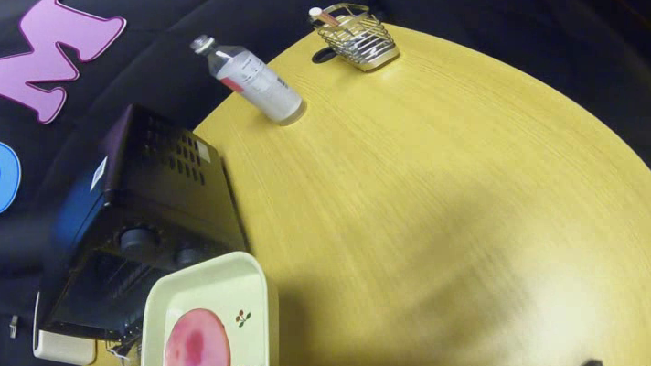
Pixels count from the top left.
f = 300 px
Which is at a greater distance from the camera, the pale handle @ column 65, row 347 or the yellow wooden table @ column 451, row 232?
pale handle
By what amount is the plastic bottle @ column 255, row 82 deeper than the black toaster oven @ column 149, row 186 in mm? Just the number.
127
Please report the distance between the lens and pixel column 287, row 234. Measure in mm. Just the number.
334
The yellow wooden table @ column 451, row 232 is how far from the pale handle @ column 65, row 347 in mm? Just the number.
752
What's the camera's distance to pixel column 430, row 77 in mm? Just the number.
344
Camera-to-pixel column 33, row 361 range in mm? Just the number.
415
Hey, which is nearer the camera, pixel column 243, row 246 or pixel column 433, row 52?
pixel column 243, row 246
